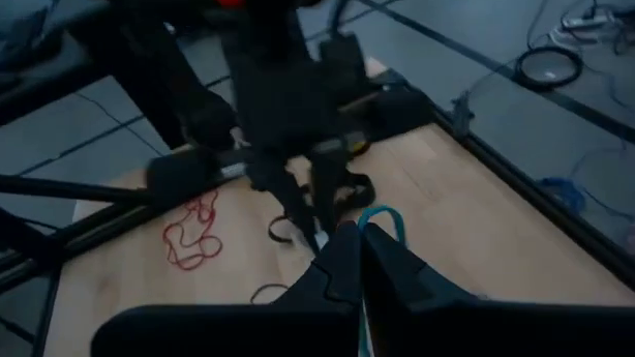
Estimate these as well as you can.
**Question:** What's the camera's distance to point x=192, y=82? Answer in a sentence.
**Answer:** I'd estimate 514 millimeters.

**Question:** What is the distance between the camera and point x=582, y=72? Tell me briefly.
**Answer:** Looks like 1587 millimeters.

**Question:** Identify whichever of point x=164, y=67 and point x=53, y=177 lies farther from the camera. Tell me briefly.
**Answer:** Point x=53, y=177, by depth.

